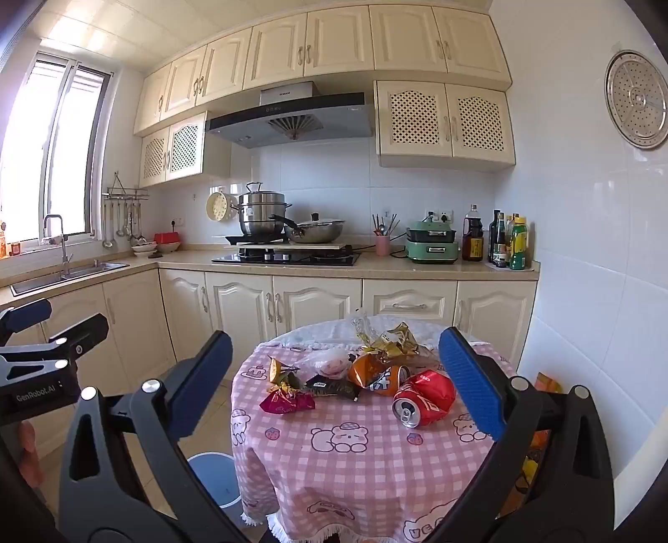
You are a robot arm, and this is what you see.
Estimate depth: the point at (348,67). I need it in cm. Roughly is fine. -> Depth: 106 cm.
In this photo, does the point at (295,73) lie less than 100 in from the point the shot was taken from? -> yes
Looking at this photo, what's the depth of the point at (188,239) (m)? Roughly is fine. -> Estimated at 1.90 m.
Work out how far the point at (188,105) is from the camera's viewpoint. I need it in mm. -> I'd estimate 1279 mm.
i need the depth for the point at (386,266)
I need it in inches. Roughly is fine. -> About 44 in.
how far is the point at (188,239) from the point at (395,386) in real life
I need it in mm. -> It's about 2061 mm.
